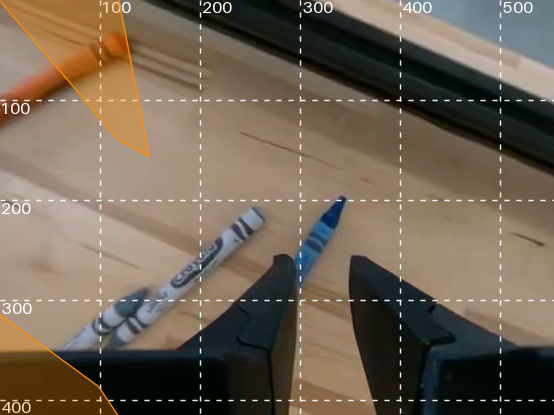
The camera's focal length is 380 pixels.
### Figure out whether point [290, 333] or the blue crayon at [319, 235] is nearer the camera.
point [290, 333]

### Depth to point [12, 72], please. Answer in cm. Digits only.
17.0

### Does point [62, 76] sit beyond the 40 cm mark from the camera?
no

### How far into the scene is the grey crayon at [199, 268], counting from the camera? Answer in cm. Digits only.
16.3

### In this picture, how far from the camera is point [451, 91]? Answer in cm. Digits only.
14.8

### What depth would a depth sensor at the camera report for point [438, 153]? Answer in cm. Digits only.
16.2

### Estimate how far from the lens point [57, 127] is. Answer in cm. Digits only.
16.9

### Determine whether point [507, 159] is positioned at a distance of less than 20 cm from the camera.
yes

